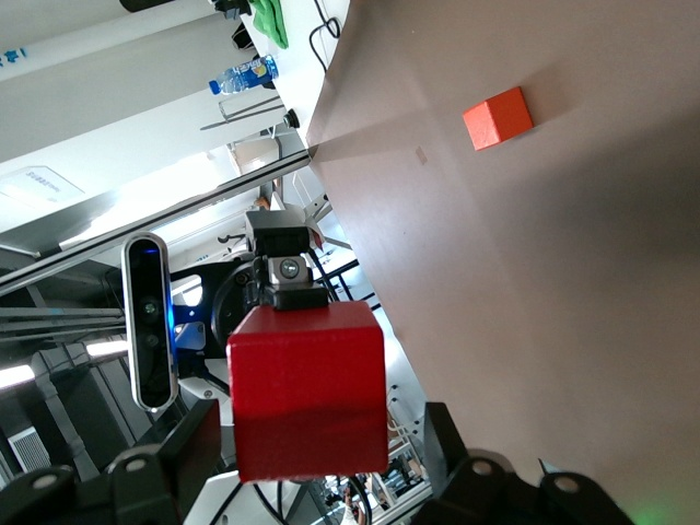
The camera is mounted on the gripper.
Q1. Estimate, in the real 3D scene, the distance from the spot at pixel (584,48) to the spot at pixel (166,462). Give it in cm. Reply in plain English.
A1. The spot at pixel (166,462) lies at a distance from the spot at pixel (584,48) of about 44.9 cm.

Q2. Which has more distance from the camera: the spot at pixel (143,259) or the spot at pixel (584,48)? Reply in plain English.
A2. Between the spot at pixel (584,48) and the spot at pixel (143,259), the one lying at greater depth is the spot at pixel (584,48).

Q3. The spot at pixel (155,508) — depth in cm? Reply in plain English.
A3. Along the camera's viewing axis, the spot at pixel (155,508) is 9.0 cm out.

